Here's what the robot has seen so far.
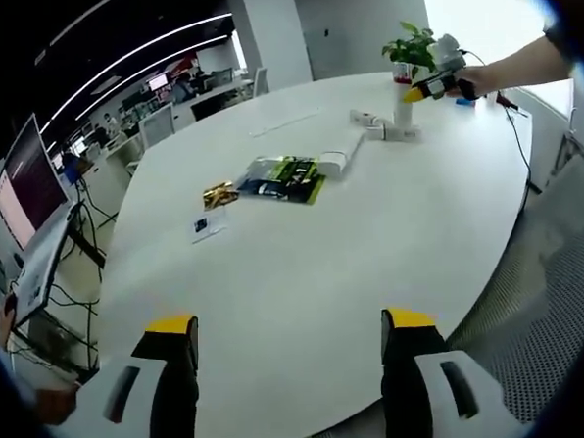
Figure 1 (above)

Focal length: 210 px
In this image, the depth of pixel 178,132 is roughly 86 cm.
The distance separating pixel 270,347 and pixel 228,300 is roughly 7 cm.
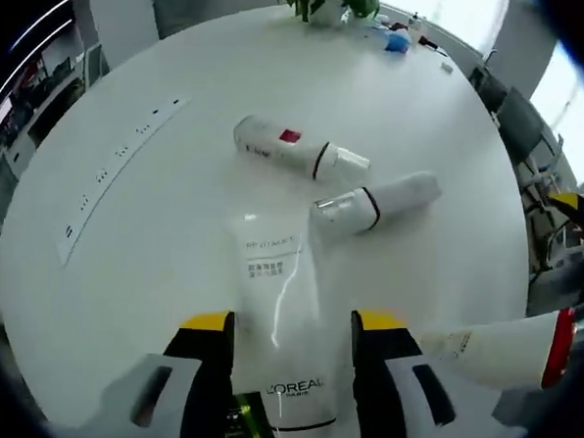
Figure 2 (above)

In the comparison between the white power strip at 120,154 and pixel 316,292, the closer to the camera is pixel 316,292.
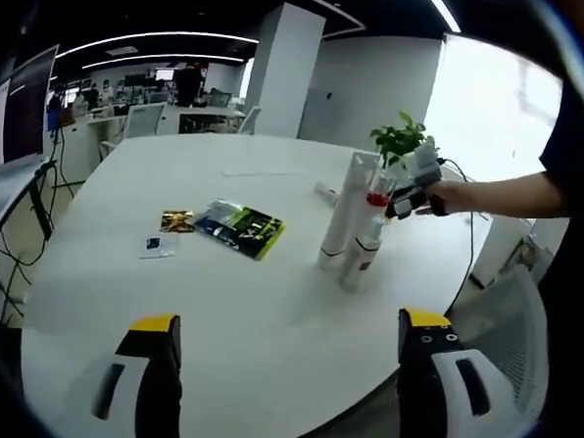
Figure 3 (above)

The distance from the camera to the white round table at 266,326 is 22 cm.
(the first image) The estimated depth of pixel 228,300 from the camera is 21 cm.
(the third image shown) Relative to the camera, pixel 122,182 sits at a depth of 41 cm.
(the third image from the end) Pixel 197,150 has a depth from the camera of 58 cm.
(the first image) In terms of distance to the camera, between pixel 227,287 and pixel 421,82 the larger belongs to pixel 421,82.
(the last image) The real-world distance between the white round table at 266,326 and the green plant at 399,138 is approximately 104 cm.
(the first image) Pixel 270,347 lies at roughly 17 cm from the camera.
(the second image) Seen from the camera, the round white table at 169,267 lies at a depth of 14 cm.
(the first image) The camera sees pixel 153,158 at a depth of 69 cm.
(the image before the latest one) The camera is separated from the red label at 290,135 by 16 cm.
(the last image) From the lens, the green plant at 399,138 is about 90 cm away.
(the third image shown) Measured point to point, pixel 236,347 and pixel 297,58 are 334 cm apart.
